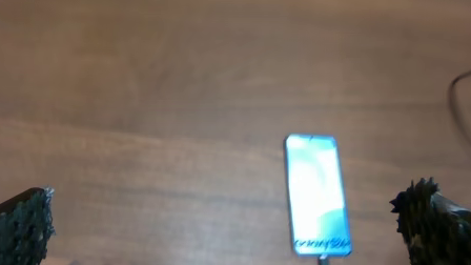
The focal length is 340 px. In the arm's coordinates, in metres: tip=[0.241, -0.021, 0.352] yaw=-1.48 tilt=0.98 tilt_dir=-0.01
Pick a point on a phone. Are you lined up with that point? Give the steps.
Phone: at (316, 201)
Where the gripper would land if it went straight down: (169, 264)
Offset right in the image ≈ 0.190 m
Offset up in the image ≈ 0.076 m
Image right, in the arm's axes = (cos(yaw), sin(yaw)) = (cos(-1.48), sin(-1.48)) = (0.091, -0.996)
Image up, in the arm's axes = (-sin(yaw), cos(yaw)) = (0.996, 0.091)
Move = offset right * image right + offset up * image up = 0.190 * (0.091, -0.996) + 0.076 * (0.996, 0.091) = (0.093, -0.182) m
Goal = tip + move = (0.241, -0.021) + (0.093, -0.182) = (0.334, -0.203) m
Length of the move = sqrt(0.093^2 + (-0.182)^2) = 0.204 m
Lined up (within 0.02 m)? 0.204 >= 0.02, so no
